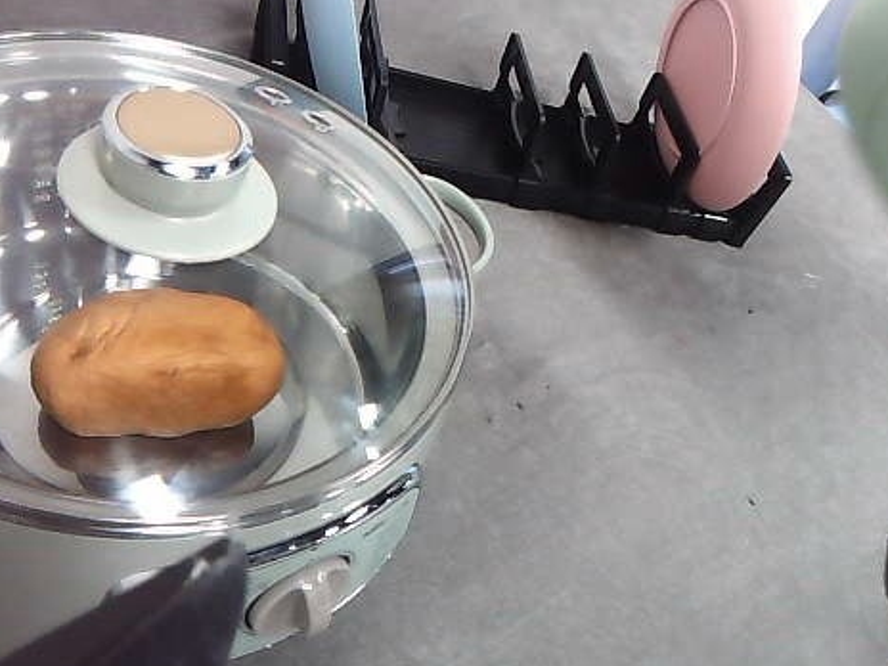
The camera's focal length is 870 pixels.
The pink plate at (732, 73) stays put while the potato is moved to it. Is that move closer to the camera or farther from the camera?
1. closer 2. farther
2

To place the pink plate at (732, 73) at the potato, which direction across the image would it travel, left or right?
1. left 2. right
1

With respect to the picture, does the pink plate at (732, 73) head down or up to reach the potato?
1. down 2. up
1

Is the potato narrower than a width of 4.6 cm?
1. No 2. Yes
1

